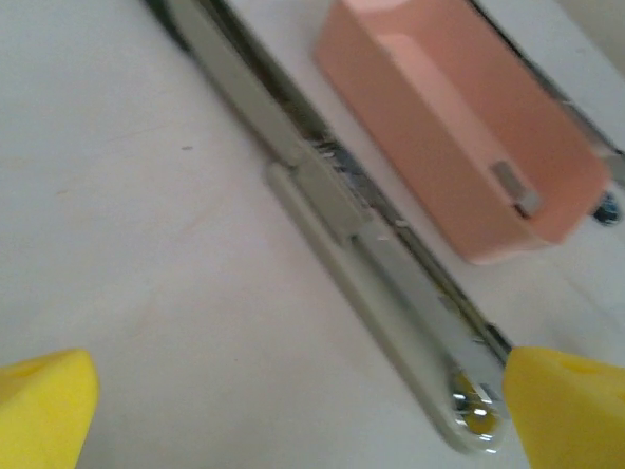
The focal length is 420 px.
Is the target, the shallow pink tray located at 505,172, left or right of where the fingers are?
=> Right, that's it.
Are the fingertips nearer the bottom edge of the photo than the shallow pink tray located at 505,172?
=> Yes.
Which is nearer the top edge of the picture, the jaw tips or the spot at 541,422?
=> The jaw tips are closer to the top edge than the spot at 541,422.
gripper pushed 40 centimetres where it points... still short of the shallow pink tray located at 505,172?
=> No.
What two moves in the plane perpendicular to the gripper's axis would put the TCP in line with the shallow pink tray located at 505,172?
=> It's 13.9 centimetres to the right and 2.3 centimetres down.
